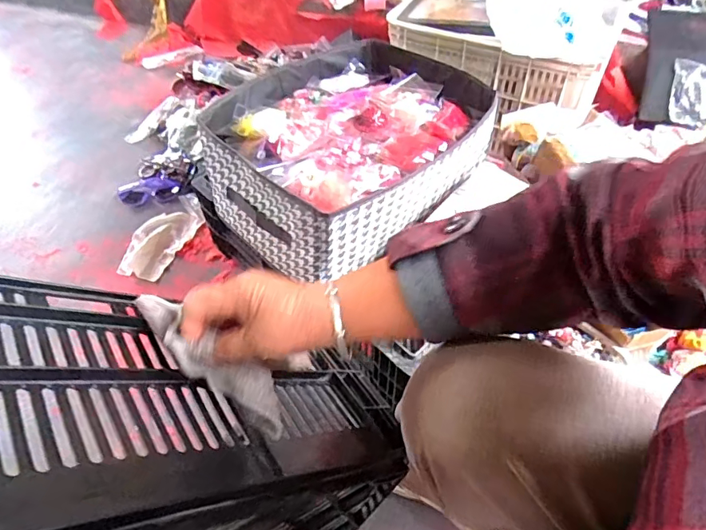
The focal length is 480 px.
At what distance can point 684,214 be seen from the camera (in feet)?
0.78

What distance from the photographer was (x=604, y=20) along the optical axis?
1.18 m

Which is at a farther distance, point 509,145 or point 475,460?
point 509,145

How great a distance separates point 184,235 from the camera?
111.9 centimetres

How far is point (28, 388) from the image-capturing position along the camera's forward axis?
289 mm

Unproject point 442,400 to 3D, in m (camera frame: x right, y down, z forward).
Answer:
(0.063, 0.095, 0.337)

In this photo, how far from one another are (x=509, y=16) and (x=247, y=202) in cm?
73.2

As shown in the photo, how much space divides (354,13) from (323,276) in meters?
1.26

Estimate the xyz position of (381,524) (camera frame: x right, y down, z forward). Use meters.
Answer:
(0.041, 0.375, 0.695)

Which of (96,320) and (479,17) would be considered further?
(479,17)

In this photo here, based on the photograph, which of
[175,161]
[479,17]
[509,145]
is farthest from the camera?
[175,161]

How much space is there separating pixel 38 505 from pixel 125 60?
5.997ft

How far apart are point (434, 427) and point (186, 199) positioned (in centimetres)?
99.9

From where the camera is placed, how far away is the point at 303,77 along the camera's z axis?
899 millimetres

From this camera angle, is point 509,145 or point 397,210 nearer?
point 397,210

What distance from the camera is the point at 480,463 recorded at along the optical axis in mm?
321

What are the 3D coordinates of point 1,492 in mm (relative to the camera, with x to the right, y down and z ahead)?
(-167, 108, 231)

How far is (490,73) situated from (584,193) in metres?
0.93

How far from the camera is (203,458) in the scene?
1.077 feet

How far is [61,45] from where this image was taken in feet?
5.98

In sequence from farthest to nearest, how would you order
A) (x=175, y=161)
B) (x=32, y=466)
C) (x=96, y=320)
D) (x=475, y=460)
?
(x=175, y=161) > (x=96, y=320) > (x=475, y=460) > (x=32, y=466)

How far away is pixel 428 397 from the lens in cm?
34.6

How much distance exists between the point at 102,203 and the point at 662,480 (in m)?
1.27
